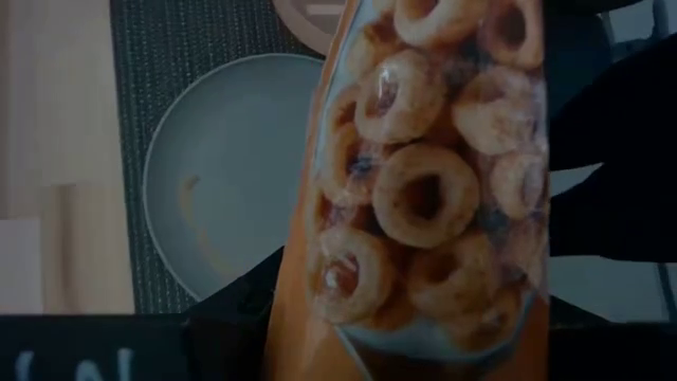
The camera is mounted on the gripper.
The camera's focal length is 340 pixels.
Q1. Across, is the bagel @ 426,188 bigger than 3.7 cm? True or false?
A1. false

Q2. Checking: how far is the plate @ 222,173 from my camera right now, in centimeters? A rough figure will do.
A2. around 33 cm

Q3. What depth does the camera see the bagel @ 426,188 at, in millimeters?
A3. around 54 mm

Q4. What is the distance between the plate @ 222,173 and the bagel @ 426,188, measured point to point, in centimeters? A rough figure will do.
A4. around 30 cm

